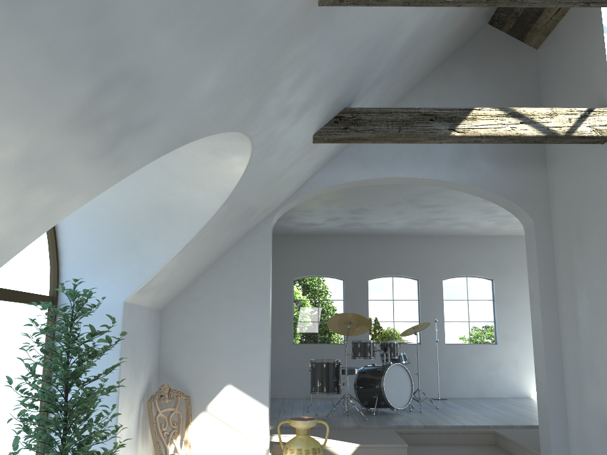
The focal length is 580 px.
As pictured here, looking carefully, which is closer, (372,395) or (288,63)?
(288,63)

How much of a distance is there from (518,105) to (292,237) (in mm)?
5712

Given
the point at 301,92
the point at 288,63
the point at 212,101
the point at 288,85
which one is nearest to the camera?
the point at 212,101

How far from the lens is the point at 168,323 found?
18.0ft

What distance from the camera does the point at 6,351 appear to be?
12.0ft

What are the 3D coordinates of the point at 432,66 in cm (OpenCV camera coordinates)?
(128, -160, 575)

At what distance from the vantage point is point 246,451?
208 inches

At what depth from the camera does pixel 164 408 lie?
5.04m

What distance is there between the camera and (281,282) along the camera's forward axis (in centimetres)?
1073

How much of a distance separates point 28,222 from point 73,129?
1.76 feet

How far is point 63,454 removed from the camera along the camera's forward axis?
3.42m

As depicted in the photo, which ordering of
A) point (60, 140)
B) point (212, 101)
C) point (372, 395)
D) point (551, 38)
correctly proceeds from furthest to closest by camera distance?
point (372, 395), point (551, 38), point (212, 101), point (60, 140)

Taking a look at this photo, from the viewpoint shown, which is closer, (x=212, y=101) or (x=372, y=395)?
(x=212, y=101)

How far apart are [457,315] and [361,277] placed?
1.90 meters

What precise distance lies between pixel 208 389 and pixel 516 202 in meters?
3.46

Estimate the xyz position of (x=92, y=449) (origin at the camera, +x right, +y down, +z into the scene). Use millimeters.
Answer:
(-1503, 1585, 4165)

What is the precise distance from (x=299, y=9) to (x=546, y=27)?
12.9 feet

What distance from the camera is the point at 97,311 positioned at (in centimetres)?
435

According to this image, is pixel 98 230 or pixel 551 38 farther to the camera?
pixel 551 38

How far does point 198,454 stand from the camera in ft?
17.3

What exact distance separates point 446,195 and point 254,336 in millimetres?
3677

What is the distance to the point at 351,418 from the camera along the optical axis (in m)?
7.63

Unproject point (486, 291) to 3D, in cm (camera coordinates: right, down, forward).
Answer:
(341, 120, 1079)
